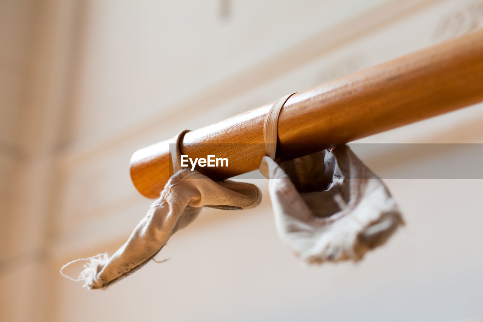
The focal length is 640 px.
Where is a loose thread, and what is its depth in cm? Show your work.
Position in the image: (76, 261)
Opposite edges: (62, 275), (105, 253)
Apparent size = sqrt((105 - 62)^2 + (275 - 253)^2) = 48 px
Real size: about 3.7 cm
Depth = focal length * real size / apparent size = 640 * 3.7 / 48 = 49.3 cm
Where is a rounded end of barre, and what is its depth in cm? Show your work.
Position in the image: (151, 168)
Opposite edges: (144, 196), (157, 142)
Apparent size = sqrt((157 - 144)^2 + (196 - 142)^2) = 56 px
Real size: about 4.3 cm
Depth = focal length * real size / apparent size = 640 * 4.3 / 56 = 49.1 cm
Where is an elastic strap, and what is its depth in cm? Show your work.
Position in the image: (273, 126)
Opposite edges: (267, 154), (280, 97)
Apparent size = sqrt((280 - 267)^2 + (154 - 97)^2) = 58 px
Real size: about 3.9 cm
Depth = focal length * real size / apparent size = 640 * 3.9 / 58 = 43.0 cm
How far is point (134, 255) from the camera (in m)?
0.468
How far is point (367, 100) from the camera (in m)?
0.389
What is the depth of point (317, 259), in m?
0.362
